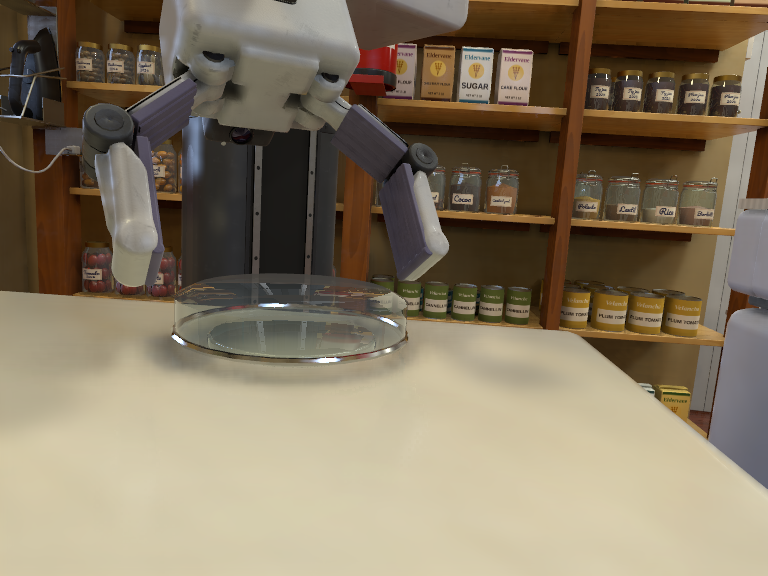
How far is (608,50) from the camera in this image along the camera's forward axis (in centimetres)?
191.5

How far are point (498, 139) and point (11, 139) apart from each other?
5.844ft

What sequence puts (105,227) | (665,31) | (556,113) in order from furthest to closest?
(105,227), (665,31), (556,113)

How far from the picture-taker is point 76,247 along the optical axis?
1796 millimetres

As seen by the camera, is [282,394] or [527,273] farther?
[527,273]

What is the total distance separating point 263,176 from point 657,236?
1.711 meters

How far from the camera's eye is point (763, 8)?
5.090 ft

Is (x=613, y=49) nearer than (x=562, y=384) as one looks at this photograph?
No

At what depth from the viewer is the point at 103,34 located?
201.5cm

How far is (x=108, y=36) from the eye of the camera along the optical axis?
2.015 m

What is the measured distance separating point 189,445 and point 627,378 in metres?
0.145

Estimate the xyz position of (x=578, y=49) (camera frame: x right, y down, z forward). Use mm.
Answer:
(550, -675, 1566)

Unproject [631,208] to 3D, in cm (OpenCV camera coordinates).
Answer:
(74.7, -24.0, 167.0)

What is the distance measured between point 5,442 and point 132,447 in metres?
0.026

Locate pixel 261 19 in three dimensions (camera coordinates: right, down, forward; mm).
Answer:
(-47, -102, 210)

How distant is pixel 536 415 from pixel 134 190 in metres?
0.137

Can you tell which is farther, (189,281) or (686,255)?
(686,255)

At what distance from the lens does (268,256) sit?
0.766m

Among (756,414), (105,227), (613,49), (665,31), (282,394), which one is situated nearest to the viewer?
(282,394)

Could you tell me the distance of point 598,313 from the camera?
1742mm

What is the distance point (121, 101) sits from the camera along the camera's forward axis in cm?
190.5

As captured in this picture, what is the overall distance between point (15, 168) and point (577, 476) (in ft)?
8.065

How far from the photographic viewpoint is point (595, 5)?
154.5cm
